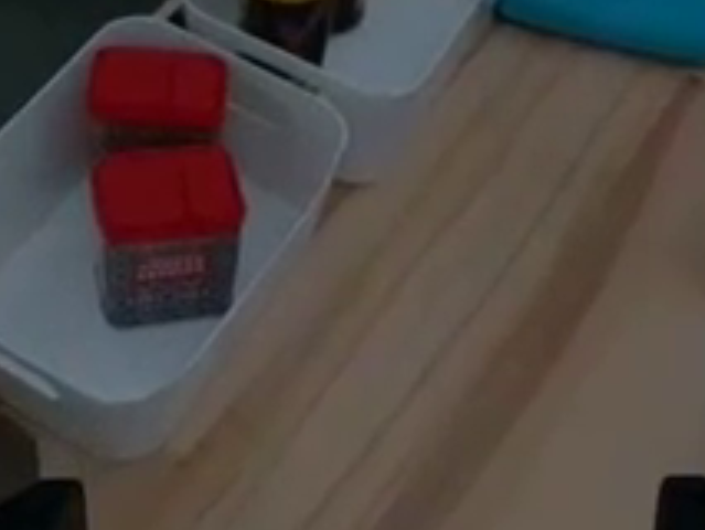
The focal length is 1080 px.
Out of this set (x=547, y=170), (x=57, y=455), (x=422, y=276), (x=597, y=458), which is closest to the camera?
(x=57, y=455)

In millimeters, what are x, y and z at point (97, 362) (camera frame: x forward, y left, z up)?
(518, 125, -48)

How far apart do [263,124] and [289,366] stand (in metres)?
0.124

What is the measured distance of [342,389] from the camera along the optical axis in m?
0.539

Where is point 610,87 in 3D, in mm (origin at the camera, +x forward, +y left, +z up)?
(691, -160, 109)

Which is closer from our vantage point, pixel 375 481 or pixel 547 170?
pixel 375 481

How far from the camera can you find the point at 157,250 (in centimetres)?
48.1

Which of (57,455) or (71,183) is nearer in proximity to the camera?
(57,455)

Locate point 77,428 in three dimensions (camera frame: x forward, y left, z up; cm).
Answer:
(46.6, 12.2, -7.3)

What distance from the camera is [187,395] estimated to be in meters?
0.486

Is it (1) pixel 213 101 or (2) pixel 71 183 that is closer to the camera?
(1) pixel 213 101

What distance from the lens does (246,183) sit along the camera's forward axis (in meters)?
0.582

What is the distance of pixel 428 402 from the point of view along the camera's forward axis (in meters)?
0.542

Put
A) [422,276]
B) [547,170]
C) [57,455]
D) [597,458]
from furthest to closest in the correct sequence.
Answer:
[547,170], [422,276], [597,458], [57,455]

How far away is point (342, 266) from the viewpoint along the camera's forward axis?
0.580 m

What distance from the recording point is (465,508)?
512mm

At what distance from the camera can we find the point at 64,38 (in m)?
1.759

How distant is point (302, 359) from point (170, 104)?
14.2 centimetres

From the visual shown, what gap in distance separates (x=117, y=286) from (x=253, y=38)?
14.7 centimetres

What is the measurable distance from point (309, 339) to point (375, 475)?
8.0cm

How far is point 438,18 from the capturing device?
0.653 meters

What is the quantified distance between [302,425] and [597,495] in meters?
0.148

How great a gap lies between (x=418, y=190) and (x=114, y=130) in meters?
0.187
